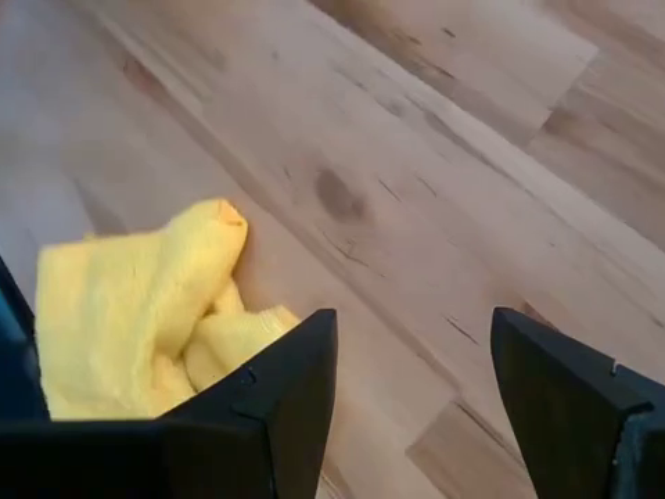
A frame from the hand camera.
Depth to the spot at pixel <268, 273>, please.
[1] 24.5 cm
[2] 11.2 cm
[1]
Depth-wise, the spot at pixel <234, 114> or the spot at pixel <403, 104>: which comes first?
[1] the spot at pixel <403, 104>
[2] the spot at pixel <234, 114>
[1]
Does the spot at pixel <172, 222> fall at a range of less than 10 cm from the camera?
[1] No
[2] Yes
[1]
